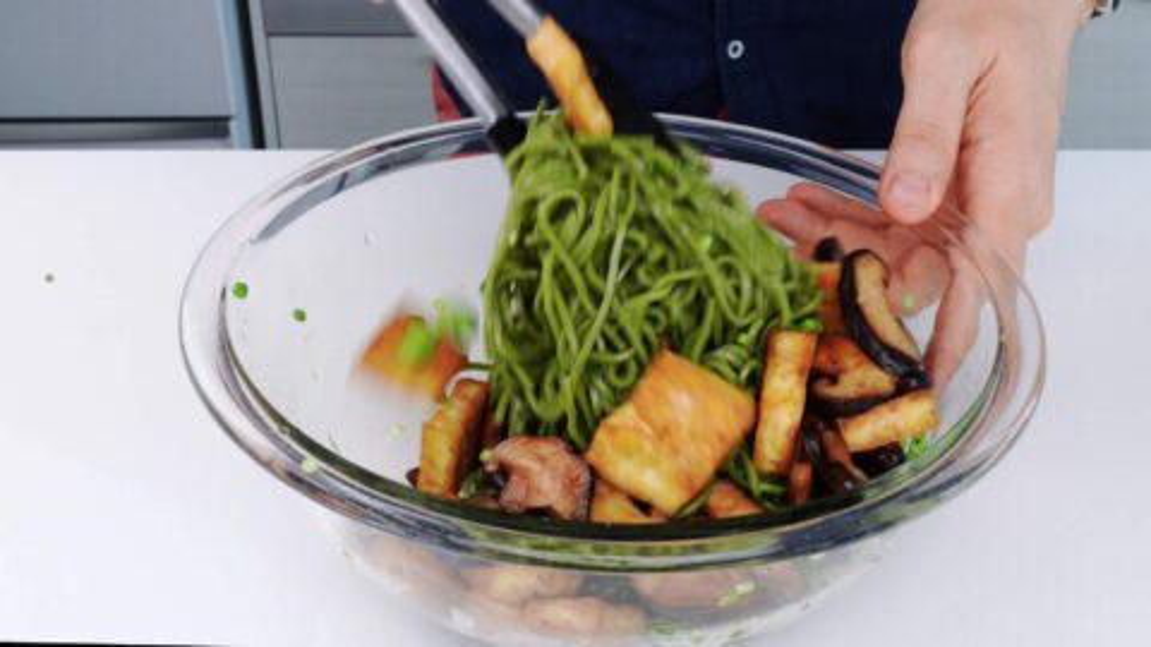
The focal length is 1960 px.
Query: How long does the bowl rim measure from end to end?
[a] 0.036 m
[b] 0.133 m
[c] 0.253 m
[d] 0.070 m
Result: c
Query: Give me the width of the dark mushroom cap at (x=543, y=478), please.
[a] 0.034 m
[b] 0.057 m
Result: a
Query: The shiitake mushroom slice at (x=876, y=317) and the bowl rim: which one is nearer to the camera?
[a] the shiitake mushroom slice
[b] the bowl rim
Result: b
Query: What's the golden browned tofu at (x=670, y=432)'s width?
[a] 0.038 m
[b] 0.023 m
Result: a
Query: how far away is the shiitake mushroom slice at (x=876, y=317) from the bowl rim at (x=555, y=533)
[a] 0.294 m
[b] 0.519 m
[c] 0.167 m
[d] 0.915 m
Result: c
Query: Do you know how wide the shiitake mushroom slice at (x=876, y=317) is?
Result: 0.017 m
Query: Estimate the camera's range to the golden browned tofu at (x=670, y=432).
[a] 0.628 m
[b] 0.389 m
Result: a
